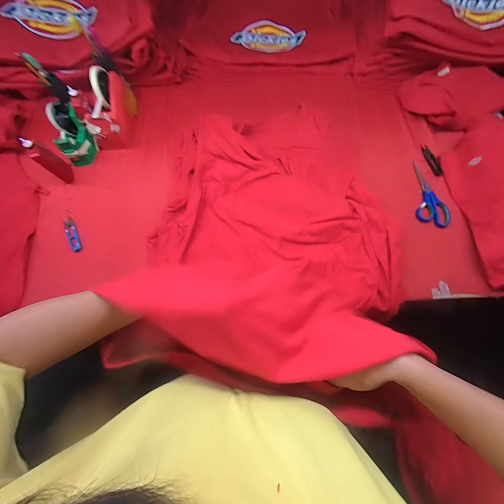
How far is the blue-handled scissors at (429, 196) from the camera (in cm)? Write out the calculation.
Edge pixels: (412, 165), (451, 218)
Real size across the view ≈ 16.4 cm
Size in the image = √((451 - 412)² + (218 - 165)²) = 66 px
Focal length ≈ 210 px
Depth = focal length · real size / size in the image = 210 · 16.4 / 66 = 52.2 cm
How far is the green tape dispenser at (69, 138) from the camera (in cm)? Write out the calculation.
Edge pixels: (48, 103), (90, 164)
Real size across the view ≈ 19.2 cm
Size in the image = √((90 - 48)² + (164 - 103)²) = 74 px
Depth = focal length · real size / size in the image = 210 · 19.2 / 74 = 54.5 cm
